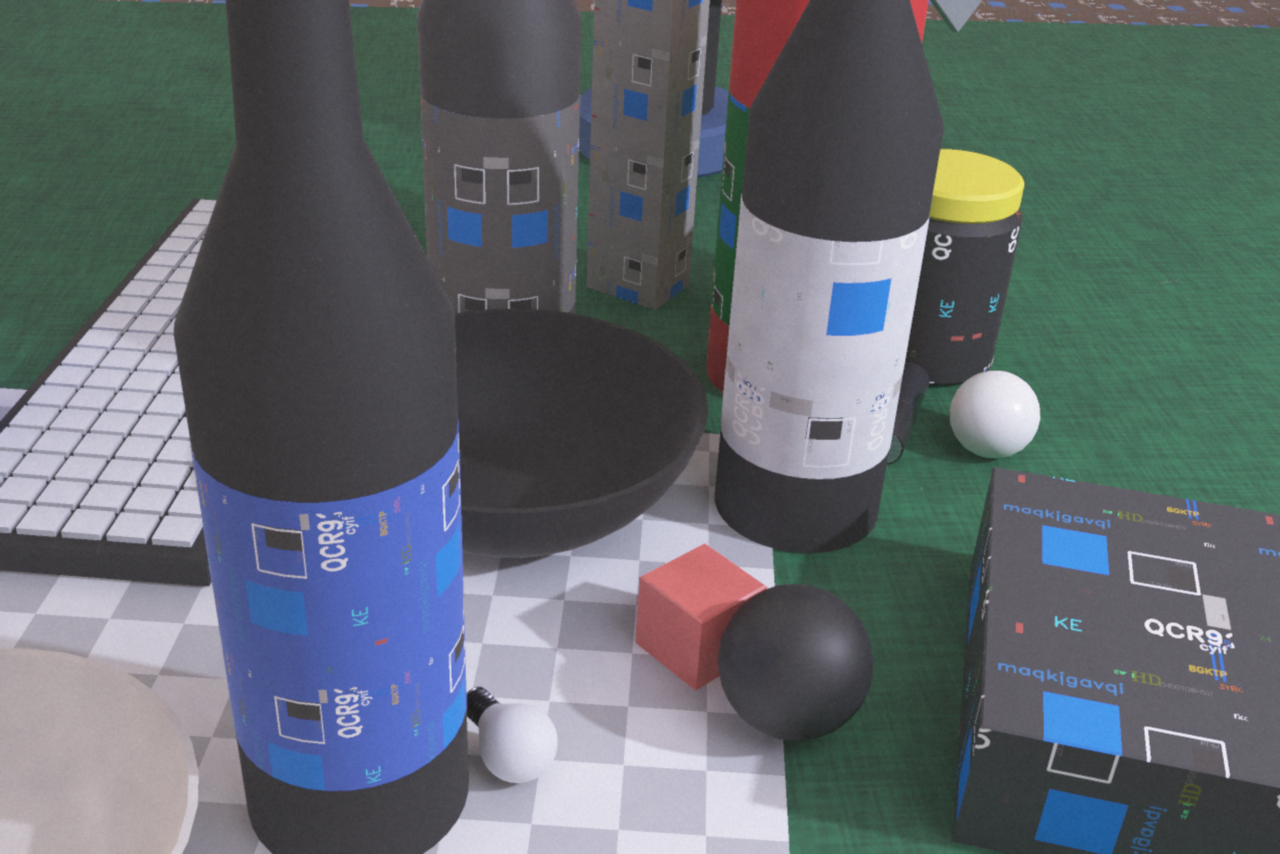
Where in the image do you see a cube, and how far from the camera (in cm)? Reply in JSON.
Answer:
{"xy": [691, 611], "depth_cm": 51.5}

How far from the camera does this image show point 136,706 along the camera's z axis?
0.462 metres

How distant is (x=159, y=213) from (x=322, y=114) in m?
0.592

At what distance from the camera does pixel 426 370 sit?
367 millimetres

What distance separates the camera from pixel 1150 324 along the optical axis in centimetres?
81.0

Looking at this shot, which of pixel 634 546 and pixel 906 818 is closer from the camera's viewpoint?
pixel 906 818

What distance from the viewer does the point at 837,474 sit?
0.585 metres

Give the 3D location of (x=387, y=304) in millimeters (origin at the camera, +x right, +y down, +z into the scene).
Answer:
(-65, -32, 355)

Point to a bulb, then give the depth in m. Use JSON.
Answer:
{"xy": [512, 736], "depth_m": 0.471}

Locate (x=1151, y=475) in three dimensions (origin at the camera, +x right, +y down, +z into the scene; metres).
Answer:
(0.251, 0.024, 0.673)

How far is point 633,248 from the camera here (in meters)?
0.784

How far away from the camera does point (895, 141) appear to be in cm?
50.8

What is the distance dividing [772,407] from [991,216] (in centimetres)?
18.9

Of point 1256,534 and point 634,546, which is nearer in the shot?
point 1256,534

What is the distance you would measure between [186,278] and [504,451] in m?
0.237

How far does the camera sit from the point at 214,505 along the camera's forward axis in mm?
382

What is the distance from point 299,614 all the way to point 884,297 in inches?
10.58

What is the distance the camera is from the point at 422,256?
373 mm

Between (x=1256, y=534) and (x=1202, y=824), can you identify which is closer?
(x=1202, y=824)
